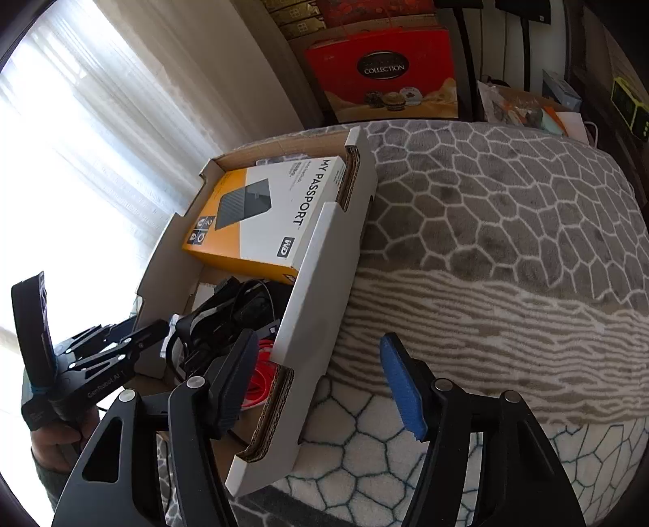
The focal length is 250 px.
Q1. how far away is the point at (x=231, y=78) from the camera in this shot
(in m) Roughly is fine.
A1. 0.35

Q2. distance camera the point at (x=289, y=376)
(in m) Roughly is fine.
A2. 0.12

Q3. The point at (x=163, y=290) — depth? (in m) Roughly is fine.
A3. 0.22

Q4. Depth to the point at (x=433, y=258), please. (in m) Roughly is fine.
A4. 0.17

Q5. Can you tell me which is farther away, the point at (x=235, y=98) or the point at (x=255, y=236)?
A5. point at (x=235, y=98)

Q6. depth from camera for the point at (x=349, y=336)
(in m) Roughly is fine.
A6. 0.17

